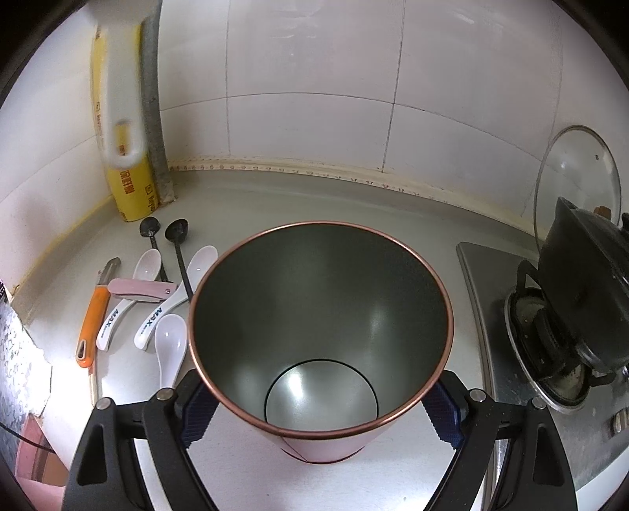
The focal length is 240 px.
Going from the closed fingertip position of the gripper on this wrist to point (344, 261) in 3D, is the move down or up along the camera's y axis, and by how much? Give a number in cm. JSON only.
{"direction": "up", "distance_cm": 4.4}

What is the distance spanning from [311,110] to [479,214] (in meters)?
0.344

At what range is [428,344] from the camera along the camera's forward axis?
9.0 cm

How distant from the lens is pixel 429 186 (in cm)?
37.2

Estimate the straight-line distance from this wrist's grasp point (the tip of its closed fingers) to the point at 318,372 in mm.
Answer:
46

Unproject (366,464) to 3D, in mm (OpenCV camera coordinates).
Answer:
(37, 140, 138)

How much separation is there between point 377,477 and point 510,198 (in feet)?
1.552

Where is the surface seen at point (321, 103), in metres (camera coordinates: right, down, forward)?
(0.008, -0.282, 0.324)

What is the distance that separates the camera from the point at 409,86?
26.8cm

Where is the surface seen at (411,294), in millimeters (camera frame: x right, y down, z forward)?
(42, 8, 103)

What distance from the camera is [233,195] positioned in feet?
1.386

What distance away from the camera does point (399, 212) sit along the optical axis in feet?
1.315

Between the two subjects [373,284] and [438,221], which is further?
[438,221]

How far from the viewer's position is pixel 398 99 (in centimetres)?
28.9

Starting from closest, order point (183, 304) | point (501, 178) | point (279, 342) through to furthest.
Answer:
1. point (279, 342)
2. point (183, 304)
3. point (501, 178)

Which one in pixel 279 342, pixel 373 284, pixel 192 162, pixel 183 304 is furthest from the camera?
pixel 192 162

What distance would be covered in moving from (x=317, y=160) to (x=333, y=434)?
16.68 inches

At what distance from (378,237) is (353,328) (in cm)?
5.8

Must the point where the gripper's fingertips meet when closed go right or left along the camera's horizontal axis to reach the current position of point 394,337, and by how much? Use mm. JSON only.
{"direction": "right", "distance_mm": 39}

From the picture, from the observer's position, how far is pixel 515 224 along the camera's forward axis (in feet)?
1.120

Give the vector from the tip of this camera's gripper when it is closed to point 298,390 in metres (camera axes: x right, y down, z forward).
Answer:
(-0.014, 0.046, 0.032)

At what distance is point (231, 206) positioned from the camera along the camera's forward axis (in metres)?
0.392

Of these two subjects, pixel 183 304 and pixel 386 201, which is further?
pixel 386 201

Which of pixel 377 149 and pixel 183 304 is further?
pixel 377 149

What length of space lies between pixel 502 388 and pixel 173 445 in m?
0.259

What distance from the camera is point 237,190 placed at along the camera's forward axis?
17.32 inches

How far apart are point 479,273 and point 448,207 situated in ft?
0.464
